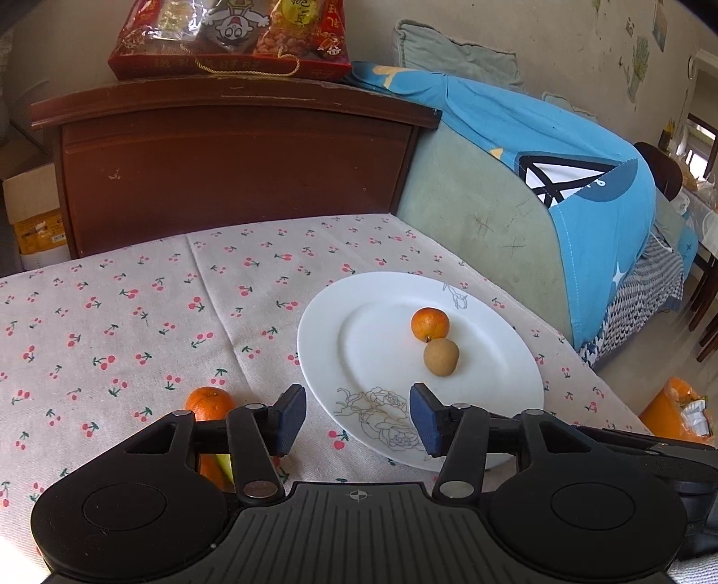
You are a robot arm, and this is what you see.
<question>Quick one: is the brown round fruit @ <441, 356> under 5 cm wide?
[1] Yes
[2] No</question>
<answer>[1] Yes</answer>
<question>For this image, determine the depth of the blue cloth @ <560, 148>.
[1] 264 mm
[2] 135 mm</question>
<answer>[1] 264 mm</answer>
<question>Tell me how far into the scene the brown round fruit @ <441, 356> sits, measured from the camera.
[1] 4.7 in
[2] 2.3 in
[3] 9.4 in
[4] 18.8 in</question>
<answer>[3] 9.4 in</answer>
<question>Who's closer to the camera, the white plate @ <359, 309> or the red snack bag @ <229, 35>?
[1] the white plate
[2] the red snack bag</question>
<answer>[1] the white plate</answer>
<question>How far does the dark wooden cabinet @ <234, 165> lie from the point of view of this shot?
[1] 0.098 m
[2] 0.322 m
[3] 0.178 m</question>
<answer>[2] 0.322 m</answer>
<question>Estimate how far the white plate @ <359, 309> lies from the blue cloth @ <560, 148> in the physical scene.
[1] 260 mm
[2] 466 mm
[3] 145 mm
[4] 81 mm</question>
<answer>[1] 260 mm</answer>
